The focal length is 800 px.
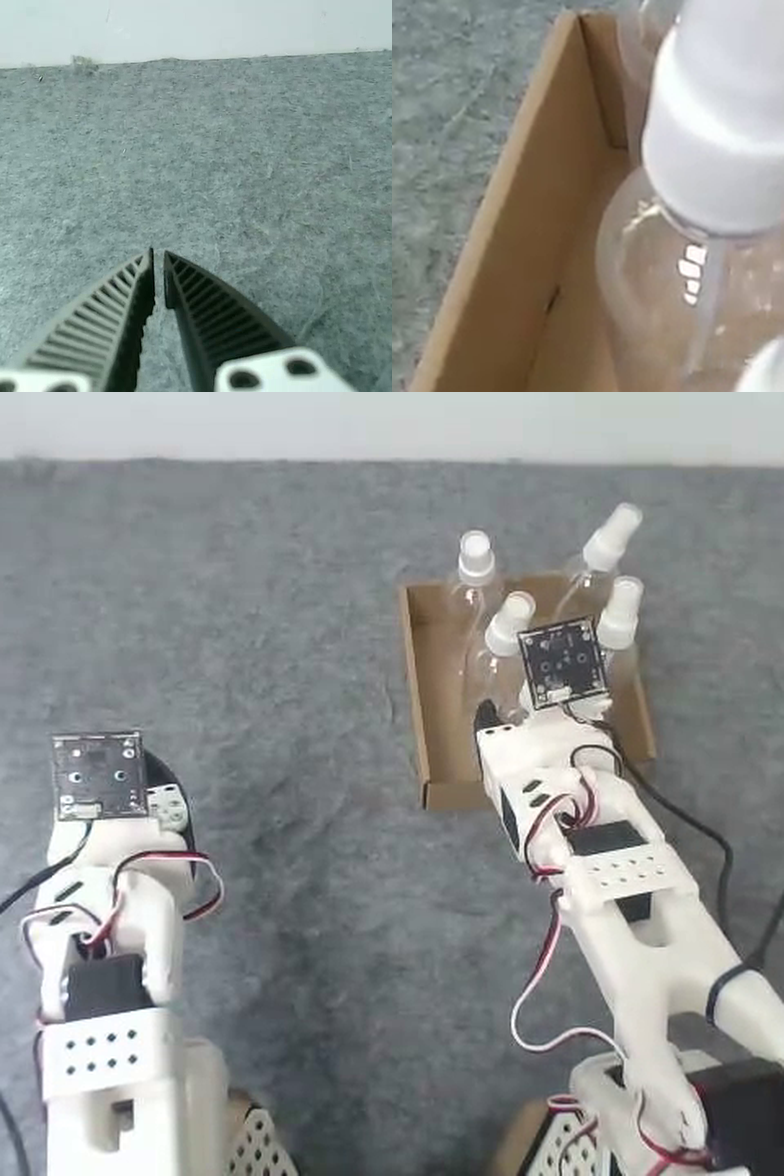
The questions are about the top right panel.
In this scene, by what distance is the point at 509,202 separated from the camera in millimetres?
183

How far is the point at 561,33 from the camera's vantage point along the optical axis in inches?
8.25

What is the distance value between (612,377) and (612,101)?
0.254 ft

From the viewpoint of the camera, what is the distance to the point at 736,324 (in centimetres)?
12.9

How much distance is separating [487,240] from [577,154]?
0.174ft

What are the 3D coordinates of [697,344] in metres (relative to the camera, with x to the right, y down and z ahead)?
(0.018, 0.025, 0.132)

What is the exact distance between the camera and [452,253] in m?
0.237

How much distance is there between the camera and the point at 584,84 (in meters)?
0.222

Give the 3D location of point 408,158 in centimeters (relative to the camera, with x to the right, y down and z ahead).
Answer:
(-5.2, -1.1, 25.9)

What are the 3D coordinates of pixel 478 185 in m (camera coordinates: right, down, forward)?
(-0.032, -0.003, 0.251)

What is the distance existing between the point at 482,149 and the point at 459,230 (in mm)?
30

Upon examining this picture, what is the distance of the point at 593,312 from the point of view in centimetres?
22.0

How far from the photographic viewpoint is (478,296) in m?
0.173

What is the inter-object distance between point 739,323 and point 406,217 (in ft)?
0.459

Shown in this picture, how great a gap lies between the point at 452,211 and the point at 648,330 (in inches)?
4.80

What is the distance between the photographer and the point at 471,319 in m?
0.170

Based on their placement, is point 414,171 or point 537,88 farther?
point 414,171

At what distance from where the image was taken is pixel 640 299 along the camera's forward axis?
133 mm

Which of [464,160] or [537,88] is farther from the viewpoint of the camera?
[464,160]

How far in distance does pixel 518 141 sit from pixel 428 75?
3.94 inches
